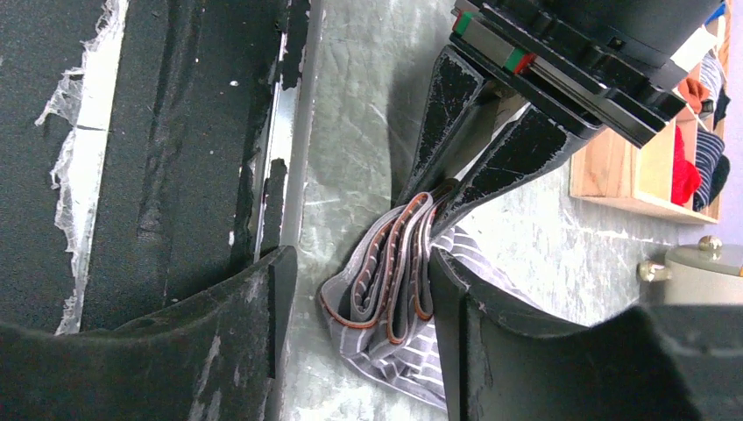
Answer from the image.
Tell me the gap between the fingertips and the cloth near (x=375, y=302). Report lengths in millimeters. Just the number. 24
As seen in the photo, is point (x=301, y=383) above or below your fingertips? below
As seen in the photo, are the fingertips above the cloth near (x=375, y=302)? yes
